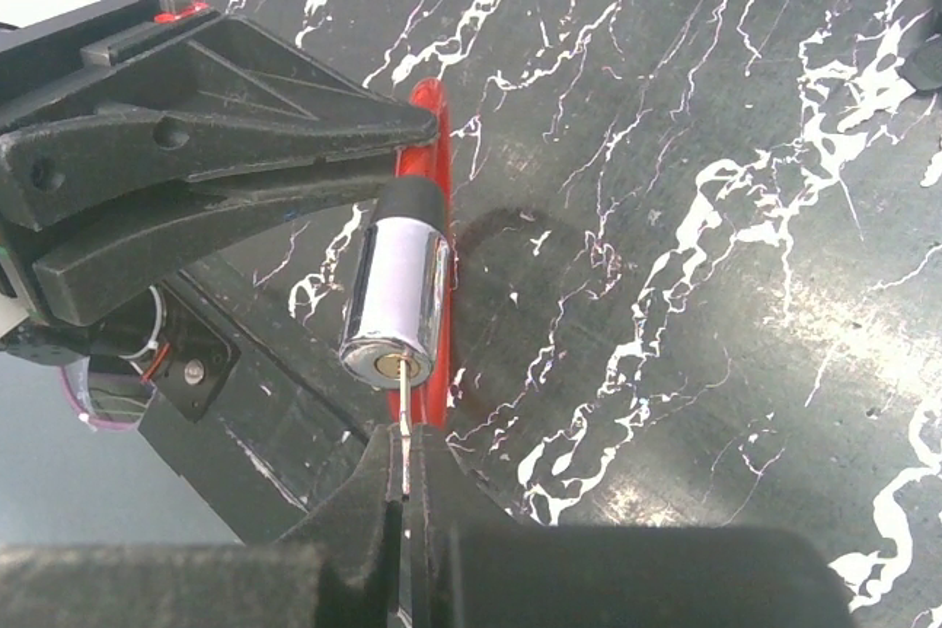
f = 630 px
<question>I'd like to know the width of the cylinder at (393, 314). Report lengths in centimeters. Tell me briefly.</question>
<answer>Just about 2.3 cm.</answer>
